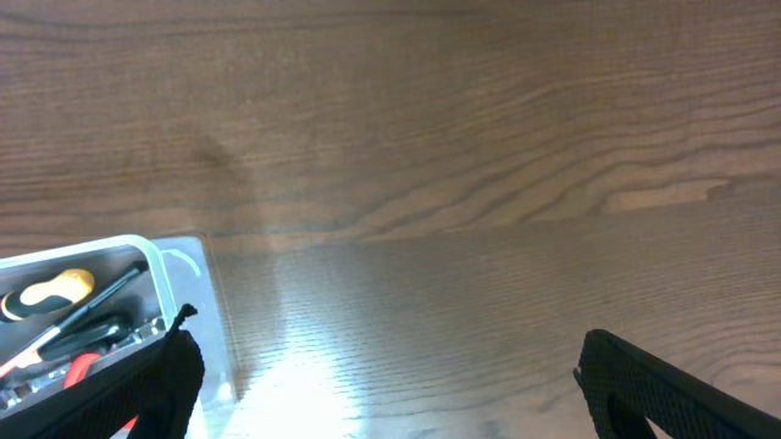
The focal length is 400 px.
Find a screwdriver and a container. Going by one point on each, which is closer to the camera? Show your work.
Screwdriver: pixel (46, 296), depth ≈ 31.4 cm
Container: pixel (175, 284), depth ≈ 35.0 cm
Comparison: 31.4 < 35.0
Closer: screwdriver
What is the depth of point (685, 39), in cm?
35.5
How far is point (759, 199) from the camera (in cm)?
36.5
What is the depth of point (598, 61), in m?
0.353
